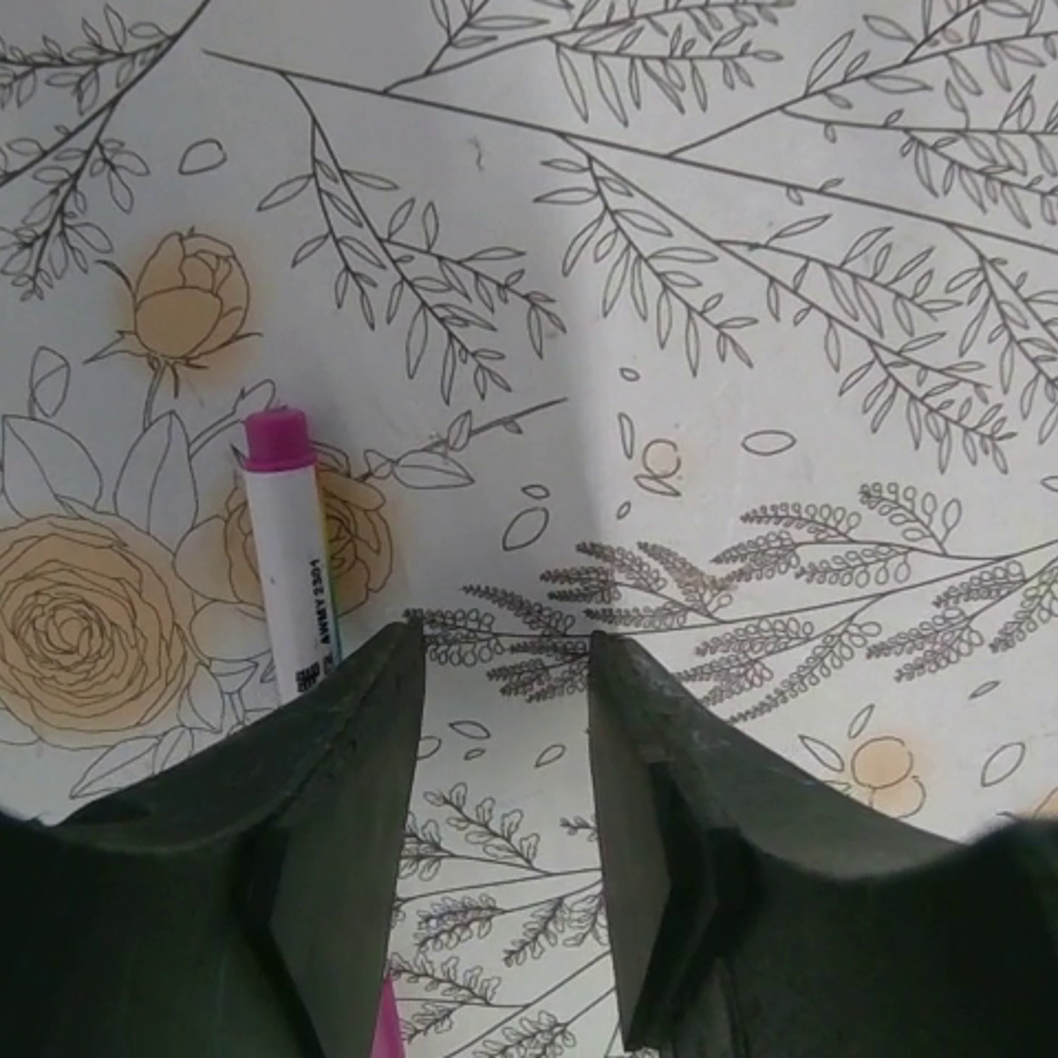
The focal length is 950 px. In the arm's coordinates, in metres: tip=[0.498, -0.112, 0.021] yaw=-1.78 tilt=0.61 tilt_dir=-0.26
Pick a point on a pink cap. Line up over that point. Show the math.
Pink cap: pixel (276, 428)
Where the gripper would land: (497, 645)
Offset right in the picture ≈ -0.032 m
Offset up in the picture ≈ 0.037 m
Picture right, in the arm's axes = (cos(yaw), sin(yaw)) = (cos(-1.78), sin(-1.78)) = (-0.208, -0.978)
Picture up, in the arm's axes = (-sin(yaw), cos(yaw)) = (0.978, -0.208)
Move = offset right × picture right + offset up × picture up = -0.032 × (-0.208, -0.978) + 0.037 × (0.978, -0.208) = (0.043, 0.024) m
New position = tip + move = (0.498, -0.112) + (0.043, 0.024) = (0.541, -0.088) m
Length of the move = √(0.043² + 0.024²) = 0.049 m
Lined up before moving (within 0.02 m)? 0.049 ≥ 0.02, so no
